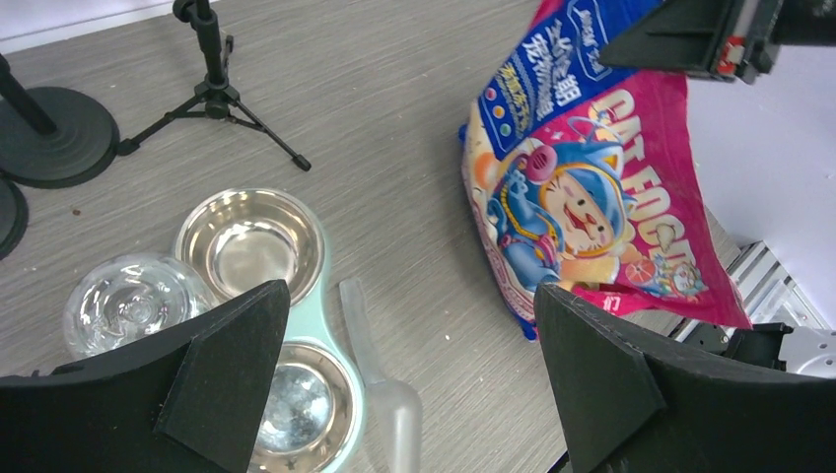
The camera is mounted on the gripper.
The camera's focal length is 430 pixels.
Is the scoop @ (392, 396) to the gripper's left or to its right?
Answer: Left
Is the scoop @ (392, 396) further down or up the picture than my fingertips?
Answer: Down
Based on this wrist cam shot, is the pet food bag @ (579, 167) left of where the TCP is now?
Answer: No
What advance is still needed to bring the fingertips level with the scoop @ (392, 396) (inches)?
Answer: 2.6 inches
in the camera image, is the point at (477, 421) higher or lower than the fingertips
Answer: Lower
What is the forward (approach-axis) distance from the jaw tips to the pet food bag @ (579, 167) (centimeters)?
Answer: 19.1 centimeters
